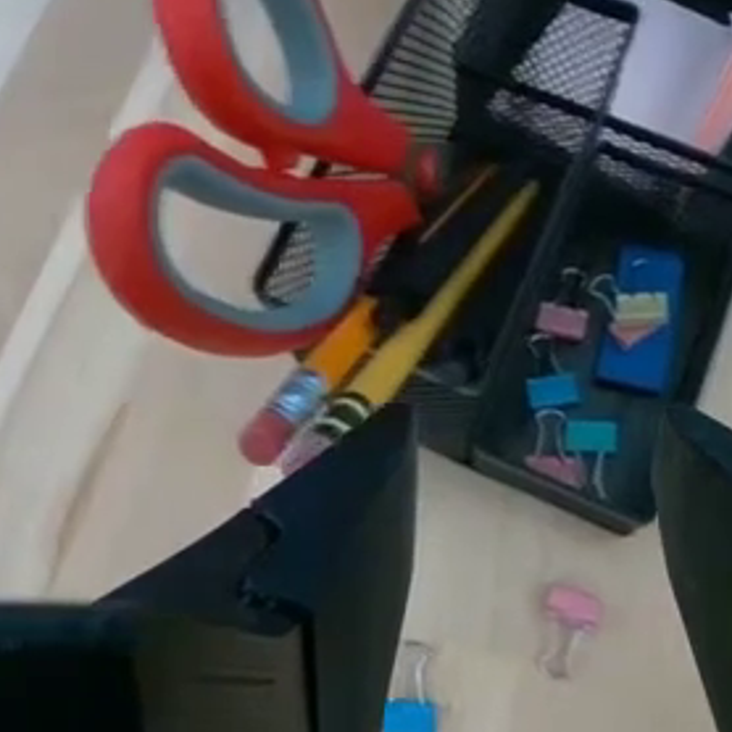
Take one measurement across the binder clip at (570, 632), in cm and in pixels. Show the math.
Real size ≈ 2.5 cm
Edges: (569, 676), (573, 586)
Size in pixels = √((573 - 569)² + (676 - 586)²) = 90 px
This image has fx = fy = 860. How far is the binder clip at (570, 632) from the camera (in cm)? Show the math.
Depth = focal length × real size / size in pixels = 860 × 2.5 / 90 = 23.9 cm
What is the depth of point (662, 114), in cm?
29.6
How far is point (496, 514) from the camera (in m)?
0.263
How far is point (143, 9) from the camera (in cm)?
32.9
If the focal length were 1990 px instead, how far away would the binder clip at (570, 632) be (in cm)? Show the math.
Depth = focal length × real size / size in pixels = 1990 × 2.5 / 90 = 55.3 cm
